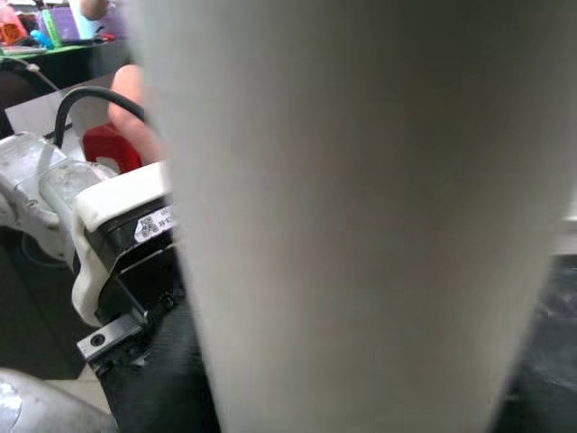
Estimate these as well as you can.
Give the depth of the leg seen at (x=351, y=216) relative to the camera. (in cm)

Close to 4.8 centimetres.

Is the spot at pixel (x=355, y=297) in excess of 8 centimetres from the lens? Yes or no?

No

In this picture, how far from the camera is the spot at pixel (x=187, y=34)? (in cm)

Its depth is about 4.2 centimetres.

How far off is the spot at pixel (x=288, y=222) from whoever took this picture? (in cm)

Maybe 5.0 centimetres.

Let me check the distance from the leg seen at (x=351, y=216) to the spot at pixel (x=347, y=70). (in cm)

Close to 1.8 centimetres.

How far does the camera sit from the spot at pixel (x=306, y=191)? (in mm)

Somewhere near 48 millimetres.

